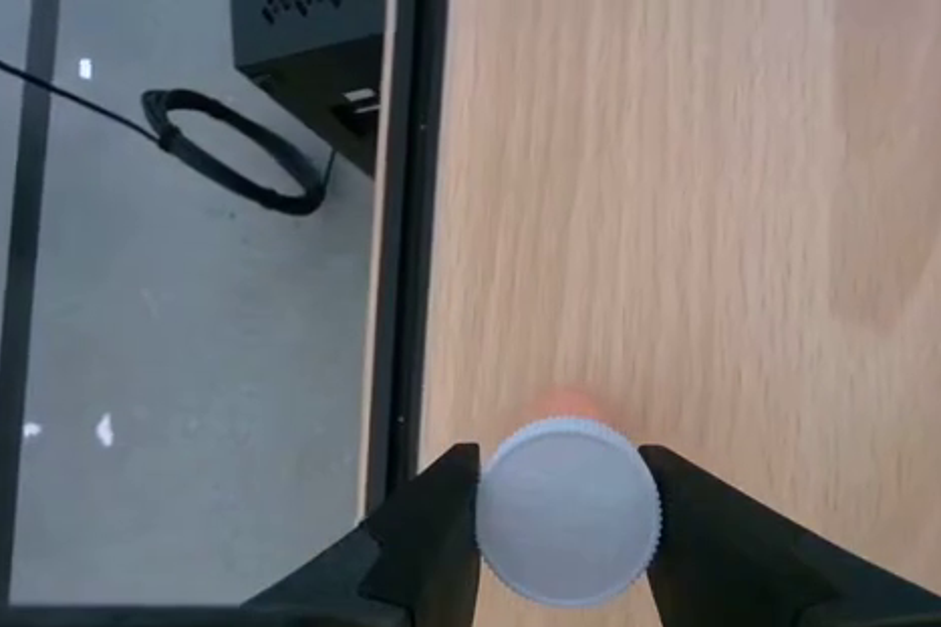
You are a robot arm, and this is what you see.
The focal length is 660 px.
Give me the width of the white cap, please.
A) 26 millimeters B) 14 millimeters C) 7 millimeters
A
